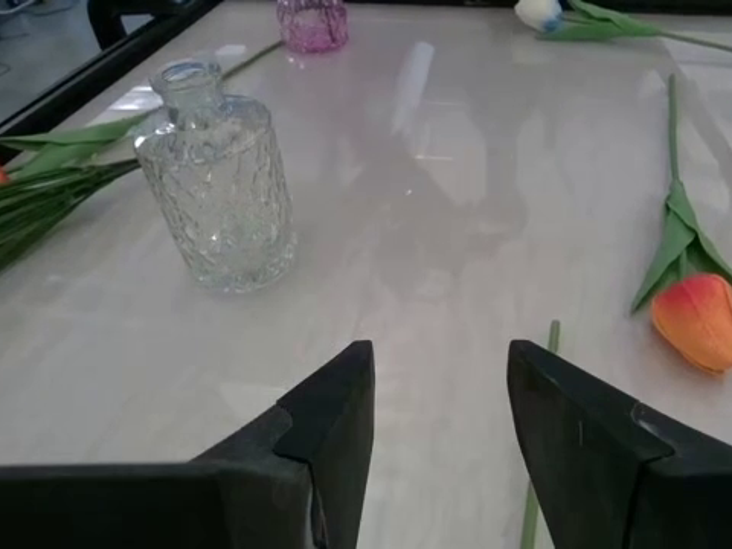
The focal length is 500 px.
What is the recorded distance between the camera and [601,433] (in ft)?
0.211

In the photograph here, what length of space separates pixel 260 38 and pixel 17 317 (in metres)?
0.393

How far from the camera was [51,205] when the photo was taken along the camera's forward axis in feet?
1.005

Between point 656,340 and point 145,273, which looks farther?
point 145,273

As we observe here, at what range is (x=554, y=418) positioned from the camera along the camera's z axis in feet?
0.259

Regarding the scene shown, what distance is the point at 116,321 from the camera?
261 millimetres

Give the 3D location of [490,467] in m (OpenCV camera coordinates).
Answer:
(0.049, 0.077, 0.192)

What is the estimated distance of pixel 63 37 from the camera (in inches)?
112.48

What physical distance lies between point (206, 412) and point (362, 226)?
0.140 meters

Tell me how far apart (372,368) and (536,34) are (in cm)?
52.2

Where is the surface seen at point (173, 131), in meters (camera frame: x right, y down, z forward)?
(-0.083, -0.061, 0.218)

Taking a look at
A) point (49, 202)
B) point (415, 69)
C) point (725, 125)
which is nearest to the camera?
point (49, 202)

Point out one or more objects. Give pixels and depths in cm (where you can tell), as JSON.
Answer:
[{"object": "clear glass vase", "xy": [220, 192]}, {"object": "orange tulip", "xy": [697, 319], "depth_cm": 20.3}]

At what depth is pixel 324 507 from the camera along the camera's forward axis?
0.065 meters

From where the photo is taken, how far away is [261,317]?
256mm

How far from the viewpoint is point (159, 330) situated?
25.5 centimetres

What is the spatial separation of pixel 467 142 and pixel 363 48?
0.208 m

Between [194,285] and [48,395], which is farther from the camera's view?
[194,285]
